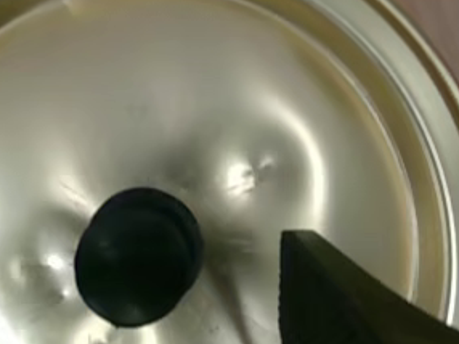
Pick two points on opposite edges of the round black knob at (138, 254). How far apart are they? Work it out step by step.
Physical span ≈ 3.0 cm
Edge pixels: (93, 312), (181, 202)
Span in the image = √((181 - 93)² + (312 - 202)²) = 141 px
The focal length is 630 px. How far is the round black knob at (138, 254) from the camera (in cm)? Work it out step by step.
Depth = focal length × physical span / span in the image = 630 × 3.0 / 141 = 13.4 cm
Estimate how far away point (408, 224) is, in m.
0.153
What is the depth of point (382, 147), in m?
0.155
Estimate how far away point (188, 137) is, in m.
0.153
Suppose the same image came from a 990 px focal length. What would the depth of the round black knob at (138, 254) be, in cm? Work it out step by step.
Depth = focal length × physical span / span in the image = 990 × 3.0 / 141 = 21.1 cm
